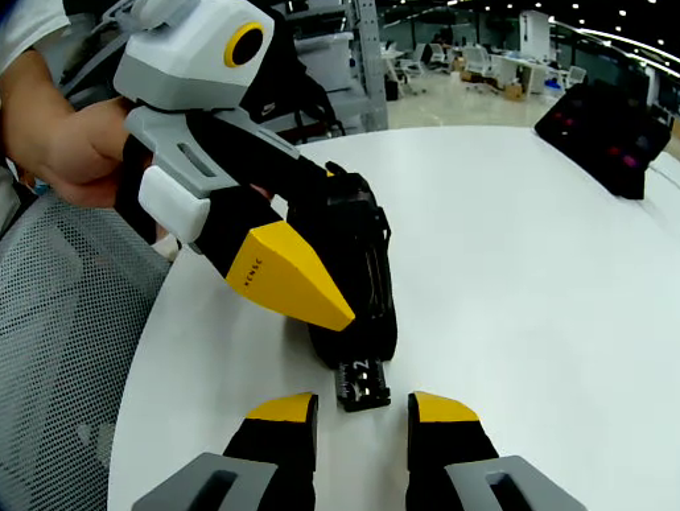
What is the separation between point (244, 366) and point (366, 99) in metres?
0.976

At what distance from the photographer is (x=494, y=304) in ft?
0.530

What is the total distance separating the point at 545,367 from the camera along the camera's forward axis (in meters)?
0.121

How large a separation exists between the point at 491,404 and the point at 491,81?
4.829 meters

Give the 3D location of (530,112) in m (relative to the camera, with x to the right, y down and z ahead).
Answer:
(2.207, -1.706, 2.419)

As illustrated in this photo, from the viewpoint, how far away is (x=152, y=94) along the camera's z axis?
0.088 metres

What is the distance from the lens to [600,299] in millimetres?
137

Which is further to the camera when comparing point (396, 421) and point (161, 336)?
point (161, 336)

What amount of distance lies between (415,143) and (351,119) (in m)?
0.767

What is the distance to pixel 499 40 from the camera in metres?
3.423

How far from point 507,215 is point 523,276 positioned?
2.96 inches

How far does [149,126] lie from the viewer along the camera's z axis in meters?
0.092

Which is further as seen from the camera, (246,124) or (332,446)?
(246,124)

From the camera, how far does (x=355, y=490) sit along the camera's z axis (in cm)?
10.1

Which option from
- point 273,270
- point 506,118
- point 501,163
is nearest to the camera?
point 273,270

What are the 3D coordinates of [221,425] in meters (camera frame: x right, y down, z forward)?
(-0.074, 0.103, 0.136)

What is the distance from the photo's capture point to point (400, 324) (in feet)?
0.565

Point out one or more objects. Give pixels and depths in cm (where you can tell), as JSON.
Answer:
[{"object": "hook", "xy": [362, 384], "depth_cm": 13.2}, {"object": "mesh chair", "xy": [57, 357]}]
